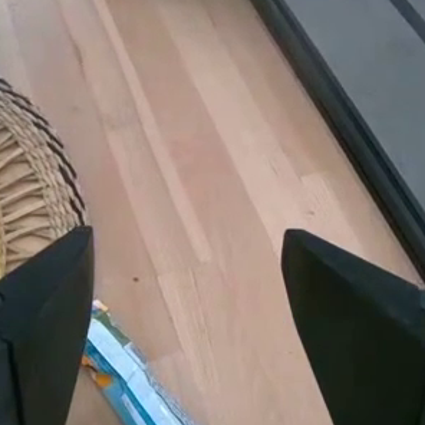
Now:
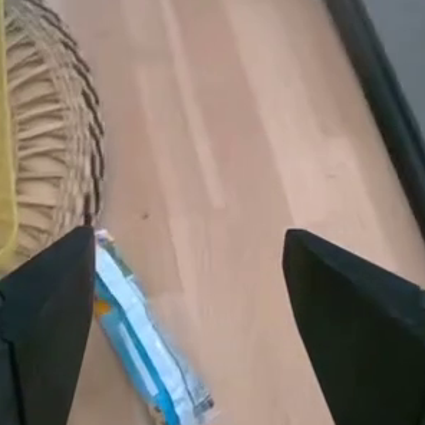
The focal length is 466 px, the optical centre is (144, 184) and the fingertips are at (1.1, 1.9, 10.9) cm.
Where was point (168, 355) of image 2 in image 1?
[174, 419]
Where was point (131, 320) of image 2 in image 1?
[133, 390]
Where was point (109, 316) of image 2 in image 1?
[111, 388]
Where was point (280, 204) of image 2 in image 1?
[265, 248]
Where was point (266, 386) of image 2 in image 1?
out of view
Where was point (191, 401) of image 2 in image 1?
out of view
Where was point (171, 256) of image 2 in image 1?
[166, 316]
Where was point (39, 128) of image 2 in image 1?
[22, 209]
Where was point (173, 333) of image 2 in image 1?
[176, 395]
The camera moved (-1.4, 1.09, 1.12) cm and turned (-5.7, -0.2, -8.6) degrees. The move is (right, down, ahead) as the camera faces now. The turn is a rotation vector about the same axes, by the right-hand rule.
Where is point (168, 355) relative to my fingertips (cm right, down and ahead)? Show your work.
In image 1: (174, 419)
Lens distortion: small
Without the rotation = (174, 419) rotated by (5.7, 0.2, 8.6) degrees = (144, 365)
Parallax in x = 144 − 168 = -24 px
Pixels from centre = 144 − 144 = 0 px
Depth = (focal length × move right − pixels from centre × move ahead) ÷ parallax = (466 × (-1.4) − 0 × 1.12) ÷ (-24) = (-652.4 − 0) ÷ (-24) = -652.4 ÷ (-24) = 27.2 cm
Right of the camera = (x − centre x) × depth ÷ focal length = (168 − 144) × 27.2 ÷ 466 = 1.4 cm
Down from the camera = (y − centre y) × depth ÷ focal length = (355 − 184) × 27.2 ÷ 466 = 10.0 cm
From the fingertips = (right, down, depth) − fingertips = (1.4, 10.0, 27.2) − (1.1, 1.9, 10.9) = (0.3, 8.1, 16.3) cm
Would closing now pinch that exact spot? no
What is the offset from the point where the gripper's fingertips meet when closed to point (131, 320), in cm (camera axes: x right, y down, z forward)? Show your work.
In image 1: (133, 390)
Lens distortion: small
Without the rotation = (133, 390) rotated by (5.7, 0.2, 8.6) degrees = (109, 333)
Parallax in x = 109 − 131 = -22 px
Pixels from centre = 109 − 144 = -35 px
Depth = (focal length × move right − pixels from centre × move ahead) ÷ parallax = (466 × (-1.4) − (-35) × 1.12) ÷ (-22) = (-652.4 − (-39.2)) ÷ (-22) = -613.2 ÷ (-22) = 27.9 cm
Right of the camera = (x − centre x) × depth ÷ focal length = (131 − 144) × 27.9 ÷ 466 = -0.8 cm
Down from the camera = (y − centre y) × depth ÷ focal length = (320 − 184) × 27.9 ÷ 466 = 8.1 cm
From the fingertips = (right, down, depth) − fingertips = (-0.8, 8.1, 27.9) − (1.1, 1.9, 10.9) = (-1.9, 6.2, 17.0) cm
Would closing now pinch that exact spot? no
